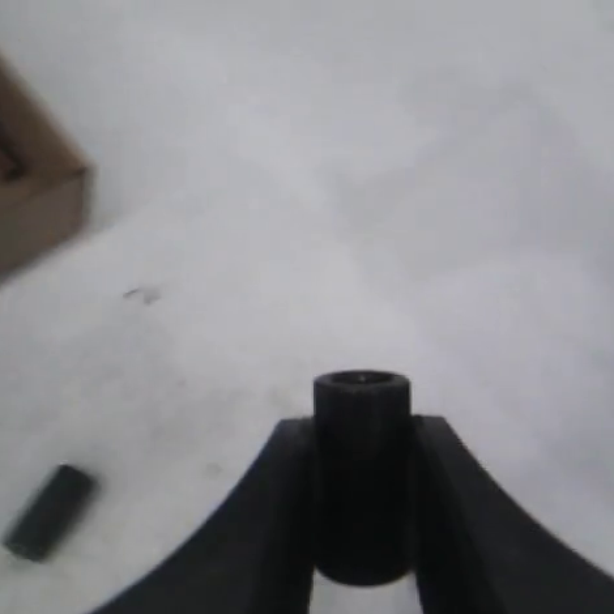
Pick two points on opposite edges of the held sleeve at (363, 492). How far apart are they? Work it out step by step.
True size ≈ 3.8 cm
Endpoints: (363, 370), (363, 585)
Size in the image = 585 - 370 = 215 px
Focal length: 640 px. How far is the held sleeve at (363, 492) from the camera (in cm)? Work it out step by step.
Depth = focal length · true size / size in the image = 640 · 3.8 / 215 = 11.3 cm
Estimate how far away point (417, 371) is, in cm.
34.5
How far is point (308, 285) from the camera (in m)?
0.340
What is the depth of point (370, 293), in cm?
35.3
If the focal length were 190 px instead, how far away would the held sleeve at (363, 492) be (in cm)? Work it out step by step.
Depth = focal length · true size / size in the image = 190 · 3.8 / 215 = 3.4 cm
